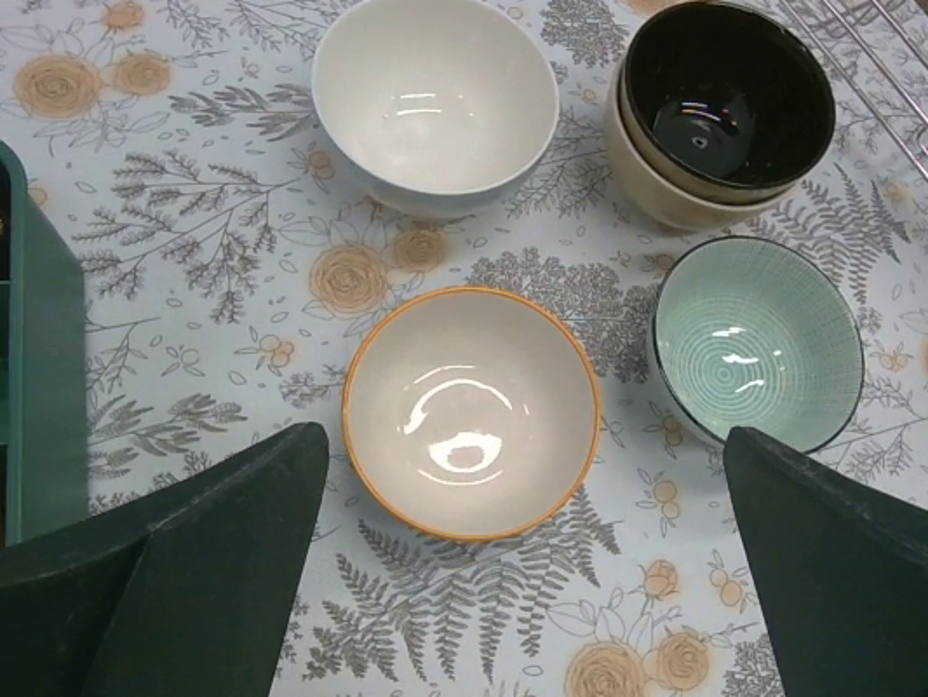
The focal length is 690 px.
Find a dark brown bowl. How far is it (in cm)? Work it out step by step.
Pixel: (728, 101)
Endpoints: (645, 22), (799, 176)
Size in pixels = sqrt((799 - 645)**2 + (176 - 22)**2) = 218 px
Physical size ~ 11.0 cm
Depth = focal length * physical size / size in pixels = 690 * 11.0 / 218 = 34.8 cm
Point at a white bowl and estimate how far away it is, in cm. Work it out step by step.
Pixel: (434, 93)
Endpoints: (347, 156), (529, 37)
Size in pixels = sqrt((529 - 347)**2 + (156 - 37)**2) = 217 px
Physical size ~ 11.0 cm
Depth = focal length * physical size / size in pixels = 690 * 11.0 / 217 = 35.0 cm
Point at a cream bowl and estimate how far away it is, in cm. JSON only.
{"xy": [667, 204], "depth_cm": 34.9}
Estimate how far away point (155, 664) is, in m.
0.08
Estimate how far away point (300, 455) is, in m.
0.13
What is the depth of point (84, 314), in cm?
32.0
